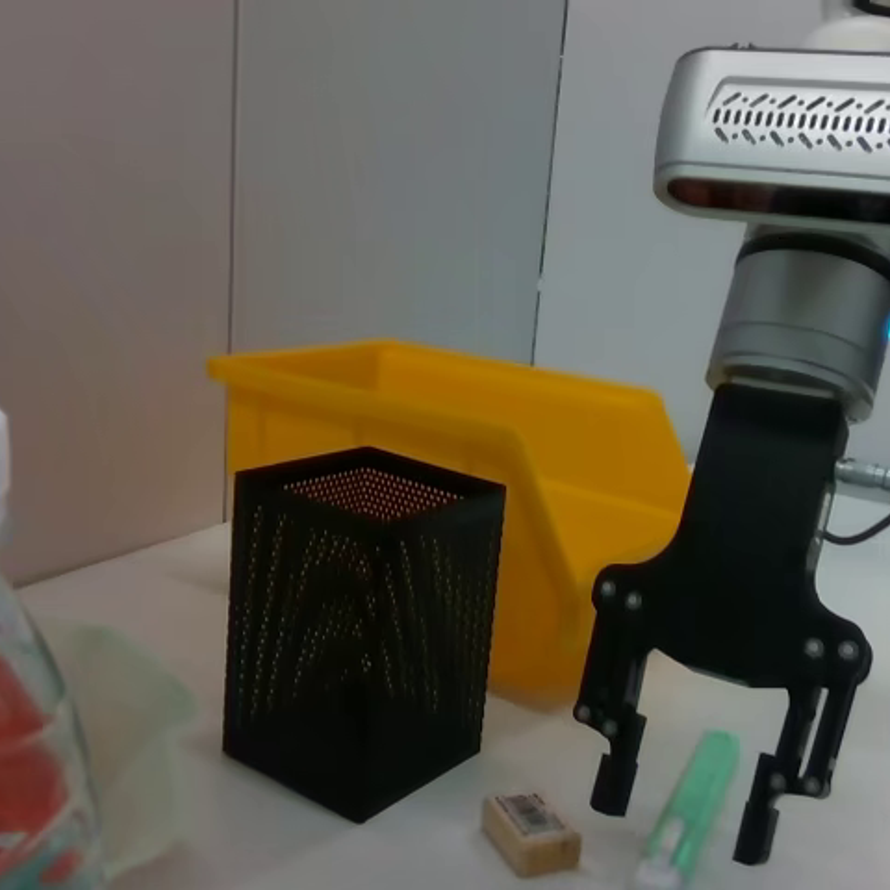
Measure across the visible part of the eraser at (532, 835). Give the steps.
Physical size ≈ 3.3 cm
Edges: (486, 835), (579, 835)
Size in the image = 579 - 486 = 93 px
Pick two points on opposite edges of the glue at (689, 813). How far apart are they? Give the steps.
Physical size ≈ 1.7 cm
Edges: (665, 804), (712, 822)
Size in the image = sqrt((712 - 665)^2 + (822 - 804)^2) = 50 px
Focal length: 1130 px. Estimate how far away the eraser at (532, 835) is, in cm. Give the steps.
Depth = focal length * physical size / size in the image = 1130 * 3.3 / 93 = 40.1 cm
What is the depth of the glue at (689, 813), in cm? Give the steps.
Depth = focal length * physical size / size in the image = 1130 * 1.7 / 50 = 38.4 cm
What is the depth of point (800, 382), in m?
0.34
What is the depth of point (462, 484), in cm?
43.0
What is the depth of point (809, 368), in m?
0.34
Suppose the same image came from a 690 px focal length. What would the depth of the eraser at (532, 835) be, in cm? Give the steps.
Depth = focal length * physical size / size in the image = 690 * 3.3 / 93 = 24.5 cm
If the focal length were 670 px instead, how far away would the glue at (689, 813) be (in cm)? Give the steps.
Depth = focal length * physical size / size in the image = 670 * 1.7 / 50 = 22.8 cm
